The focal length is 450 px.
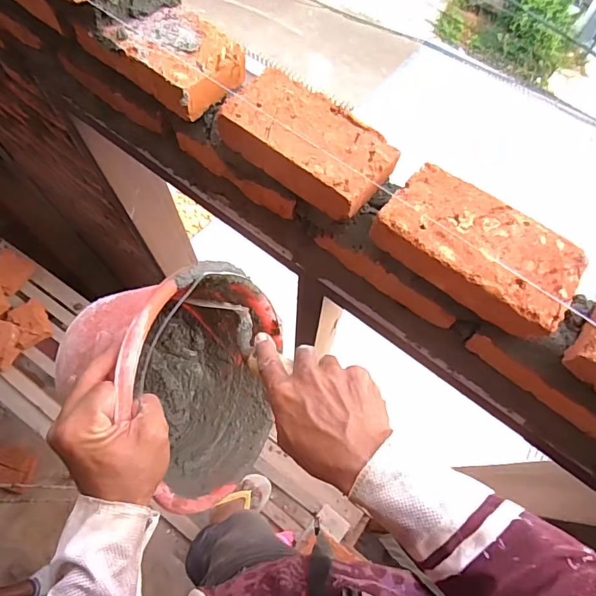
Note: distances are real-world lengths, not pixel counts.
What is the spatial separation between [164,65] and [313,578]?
22.52 inches

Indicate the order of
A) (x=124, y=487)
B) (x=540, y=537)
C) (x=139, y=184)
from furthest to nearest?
1. (x=139, y=184)
2. (x=124, y=487)
3. (x=540, y=537)

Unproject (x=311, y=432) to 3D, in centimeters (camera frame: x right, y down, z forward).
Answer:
(1.0, 10.1, 34.2)

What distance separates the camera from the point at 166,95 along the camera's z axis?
1.788 feet

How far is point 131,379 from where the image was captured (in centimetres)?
35.9

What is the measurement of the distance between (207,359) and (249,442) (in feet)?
0.39

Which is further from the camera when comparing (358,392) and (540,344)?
(540,344)

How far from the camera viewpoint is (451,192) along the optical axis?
47.7 cm

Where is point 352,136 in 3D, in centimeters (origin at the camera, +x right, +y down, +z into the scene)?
(6.1, -18.1, 50.7)

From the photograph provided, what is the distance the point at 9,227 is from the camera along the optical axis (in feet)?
6.80

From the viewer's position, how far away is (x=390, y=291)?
55.6cm

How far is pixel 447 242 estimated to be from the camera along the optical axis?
1.476 feet

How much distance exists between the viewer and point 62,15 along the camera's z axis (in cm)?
56.2

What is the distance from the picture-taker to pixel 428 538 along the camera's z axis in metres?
0.30

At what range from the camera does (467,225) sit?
0.46 m

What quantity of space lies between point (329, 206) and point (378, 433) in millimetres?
263

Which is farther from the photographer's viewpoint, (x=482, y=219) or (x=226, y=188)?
(x=226, y=188)

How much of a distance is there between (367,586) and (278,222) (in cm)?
42.8

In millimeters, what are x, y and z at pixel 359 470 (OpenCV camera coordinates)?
(44, 123, 323)

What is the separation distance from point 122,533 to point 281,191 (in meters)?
0.39

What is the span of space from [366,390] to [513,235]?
23.3cm

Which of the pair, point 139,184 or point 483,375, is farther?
point 139,184

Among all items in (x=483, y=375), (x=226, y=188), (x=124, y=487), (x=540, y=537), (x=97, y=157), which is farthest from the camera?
(x=97, y=157)
